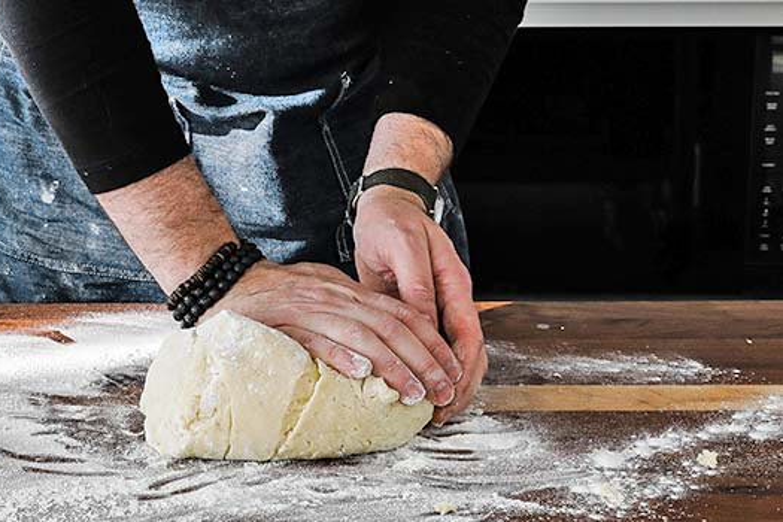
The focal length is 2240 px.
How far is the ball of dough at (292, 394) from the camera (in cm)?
149.2
